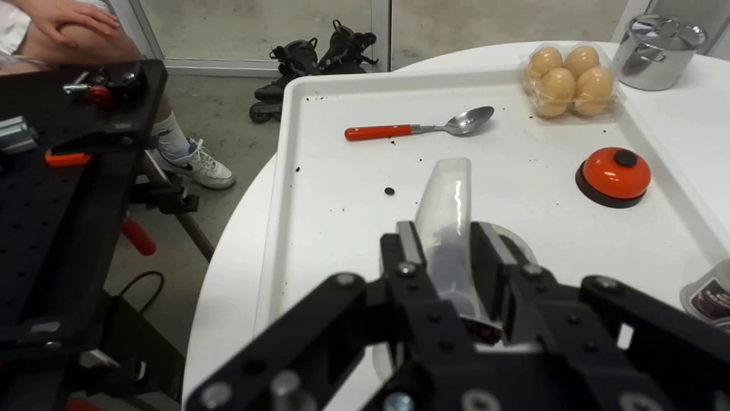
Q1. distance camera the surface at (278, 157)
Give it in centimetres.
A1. ~50.7 cm

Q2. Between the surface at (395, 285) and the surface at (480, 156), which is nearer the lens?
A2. the surface at (395, 285)

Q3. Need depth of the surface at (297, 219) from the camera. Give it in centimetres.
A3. ~47.1 cm

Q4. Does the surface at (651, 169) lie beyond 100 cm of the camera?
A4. nope

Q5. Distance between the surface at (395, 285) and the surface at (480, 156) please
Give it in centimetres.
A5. ~42.6 cm

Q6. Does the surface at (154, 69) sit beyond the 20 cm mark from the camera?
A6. yep

